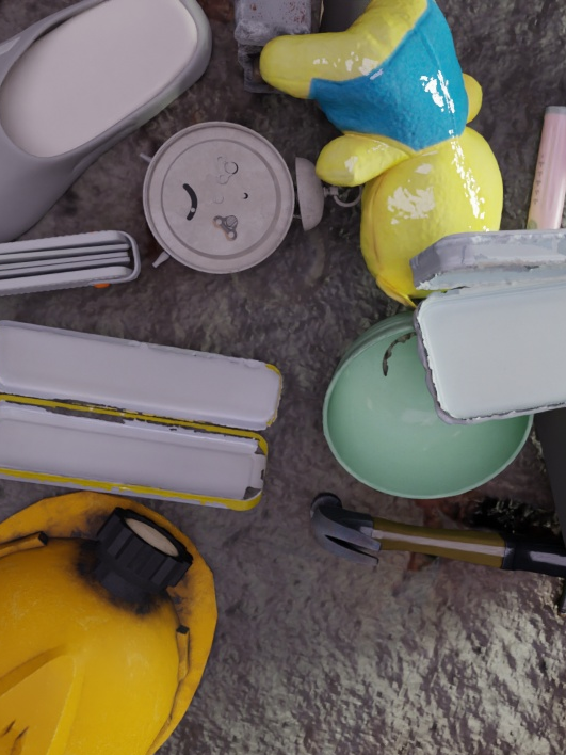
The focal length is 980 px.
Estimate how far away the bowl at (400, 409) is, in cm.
71.7
